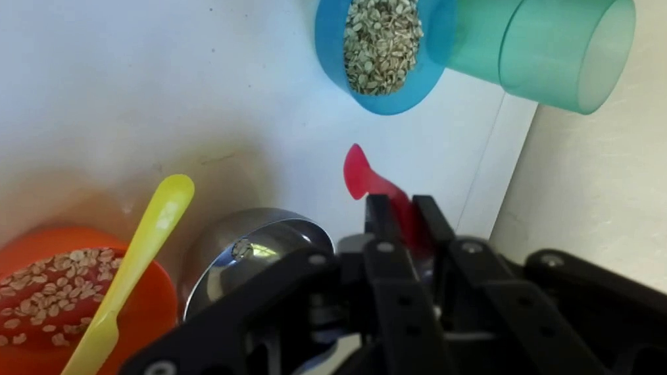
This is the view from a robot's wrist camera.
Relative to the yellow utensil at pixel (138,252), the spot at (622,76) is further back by 36.4 cm.
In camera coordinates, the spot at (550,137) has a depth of 68.2 cm.
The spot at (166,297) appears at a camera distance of 29.8 cm.
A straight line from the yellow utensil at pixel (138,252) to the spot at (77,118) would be 8.4 cm long.
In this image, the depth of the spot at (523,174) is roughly 71.0 cm.
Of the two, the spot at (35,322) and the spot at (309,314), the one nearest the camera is the spot at (309,314).
